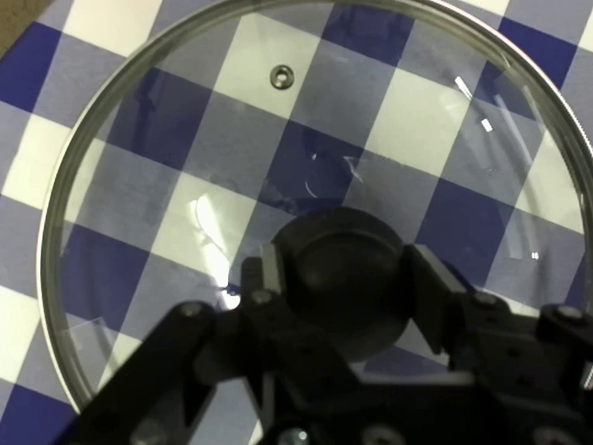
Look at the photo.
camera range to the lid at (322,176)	8.8 inches.
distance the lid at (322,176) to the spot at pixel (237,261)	2.3 inches.
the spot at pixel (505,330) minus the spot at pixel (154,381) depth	0.8 inches.
